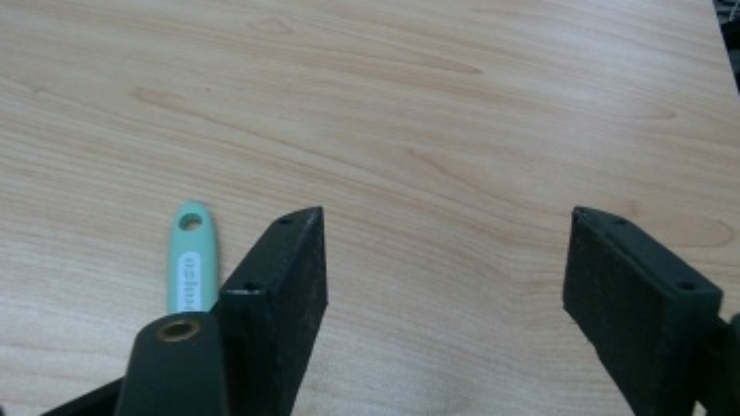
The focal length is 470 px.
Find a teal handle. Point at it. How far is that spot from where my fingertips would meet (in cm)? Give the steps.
Where the fingertips would meet: at (445, 237), depth: about 11.2 cm
Teal handle: at (195, 244), depth: about 15.5 cm
Forward = object depth - fingertip depth = 15.5 - 11.2 = 4.3 cm
Right of the fingertips: about -8.0 cm
Down from the fingertips: about 0.5 cm
Distance = sqrt(forward^2 + right^2 + down^2) = sqrt(4.3^2 + (-8.0)^2 + 0.5^2) = 9.1 cm
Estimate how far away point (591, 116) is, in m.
0.220
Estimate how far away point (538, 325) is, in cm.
16.3
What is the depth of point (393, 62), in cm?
22.0
